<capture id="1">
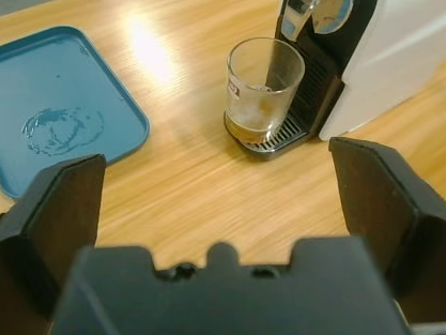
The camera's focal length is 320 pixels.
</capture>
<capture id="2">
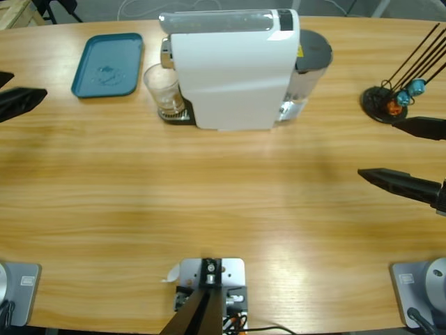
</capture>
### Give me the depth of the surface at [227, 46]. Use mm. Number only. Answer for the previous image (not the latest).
470

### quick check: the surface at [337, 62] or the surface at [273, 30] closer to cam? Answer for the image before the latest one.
surface at [337, 62]

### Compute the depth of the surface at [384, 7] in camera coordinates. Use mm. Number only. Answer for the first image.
235

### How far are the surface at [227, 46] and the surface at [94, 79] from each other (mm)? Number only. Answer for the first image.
193

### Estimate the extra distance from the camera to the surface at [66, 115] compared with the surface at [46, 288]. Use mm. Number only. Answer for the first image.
302

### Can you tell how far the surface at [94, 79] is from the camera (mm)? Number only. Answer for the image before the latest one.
413

